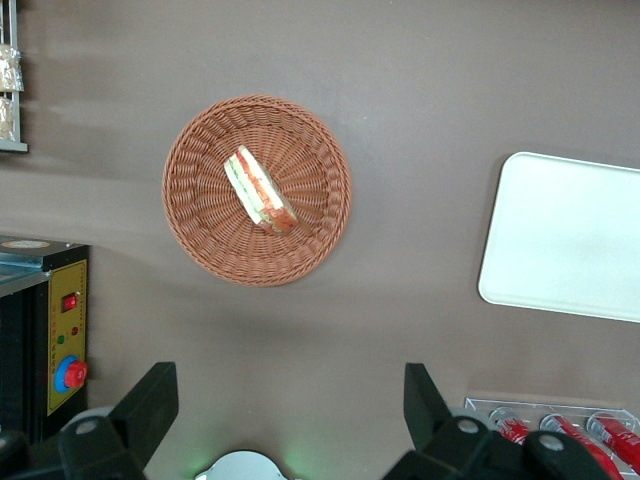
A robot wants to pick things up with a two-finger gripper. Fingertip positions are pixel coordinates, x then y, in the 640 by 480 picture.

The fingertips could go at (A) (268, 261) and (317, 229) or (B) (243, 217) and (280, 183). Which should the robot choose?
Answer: B

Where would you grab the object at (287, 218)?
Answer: [[240, 213], [280, 182]]

